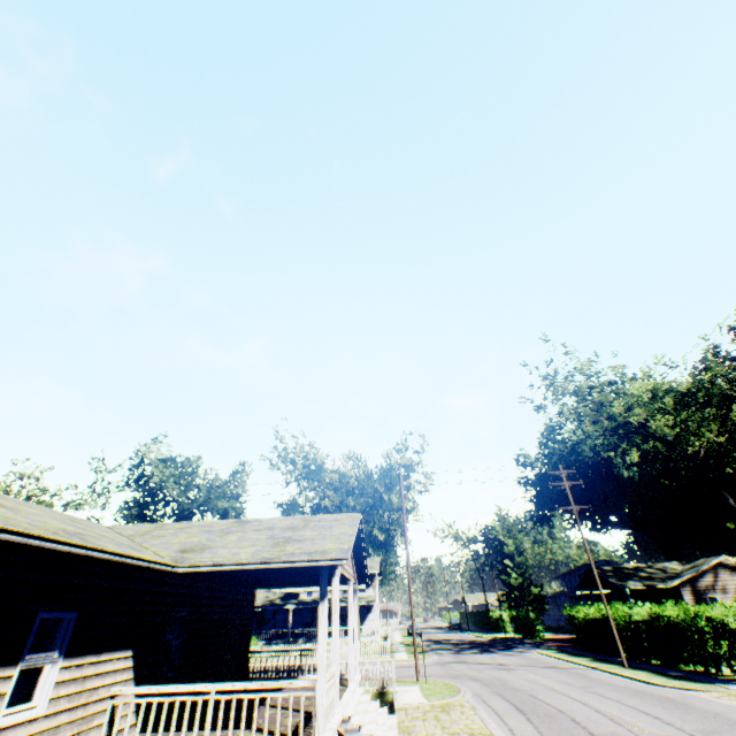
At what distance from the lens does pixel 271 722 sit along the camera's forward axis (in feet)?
31.7

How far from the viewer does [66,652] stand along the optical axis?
24.4ft

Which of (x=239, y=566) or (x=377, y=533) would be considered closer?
(x=239, y=566)

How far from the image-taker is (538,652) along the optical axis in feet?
100

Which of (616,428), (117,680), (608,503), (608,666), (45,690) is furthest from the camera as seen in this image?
(608,503)

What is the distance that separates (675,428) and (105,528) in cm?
5119

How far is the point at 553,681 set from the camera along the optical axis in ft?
62.1

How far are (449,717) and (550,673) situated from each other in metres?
12.1

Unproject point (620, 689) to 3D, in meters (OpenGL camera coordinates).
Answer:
(11.38, -14.49, -16.59)

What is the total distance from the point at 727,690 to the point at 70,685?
23.3m

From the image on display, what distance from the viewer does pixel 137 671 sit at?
9.46 metres

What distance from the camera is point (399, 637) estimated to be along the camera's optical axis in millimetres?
54000

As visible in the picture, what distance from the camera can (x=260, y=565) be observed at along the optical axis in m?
9.31

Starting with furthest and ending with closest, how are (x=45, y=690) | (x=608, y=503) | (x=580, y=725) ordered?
1. (x=608, y=503)
2. (x=580, y=725)
3. (x=45, y=690)

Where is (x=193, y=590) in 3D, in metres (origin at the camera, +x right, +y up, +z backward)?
(-5.87, -7.50, -12.41)

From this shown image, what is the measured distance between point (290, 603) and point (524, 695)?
1424 inches

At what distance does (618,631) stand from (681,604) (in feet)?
25.8

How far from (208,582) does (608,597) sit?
5375cm

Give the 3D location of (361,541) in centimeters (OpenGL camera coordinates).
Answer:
(-28, -754, -1603)

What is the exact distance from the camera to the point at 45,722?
6.91 meters

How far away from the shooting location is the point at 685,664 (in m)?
20.2

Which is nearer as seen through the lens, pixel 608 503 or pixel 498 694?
pixel 498 694

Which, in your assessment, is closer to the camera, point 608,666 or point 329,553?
point 329,553
